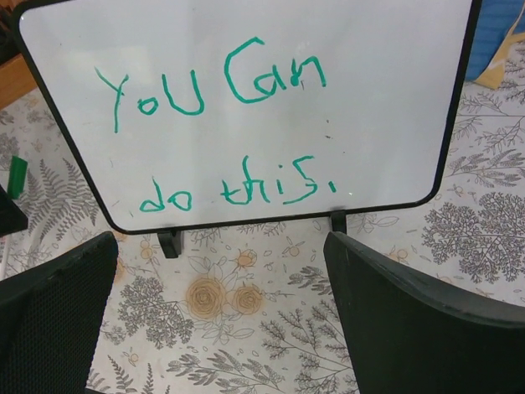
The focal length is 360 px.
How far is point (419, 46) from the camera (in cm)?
23.3
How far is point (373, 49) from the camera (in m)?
0.235
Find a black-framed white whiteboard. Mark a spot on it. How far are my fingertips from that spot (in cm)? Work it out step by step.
Where the fingertips would meet: pixel (222, 241), depth: about 14.9 cm
Black-framed white whiteboard: pixel (251, 134), depth: about 28.0 cm
Forward = object depth - fingertip depth = 28.0 - 14.9 = 13.1 cm
Right of the fingertips: about 2.2 cm
Down from the fingertips: about -6.6 cm
Distance = sqrt(forward^2 + right^2 + down^2) = sqrt(13.1^2 + 2.2^2 + (-6.6)^2) = 14.8 cm
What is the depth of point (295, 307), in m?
0.337
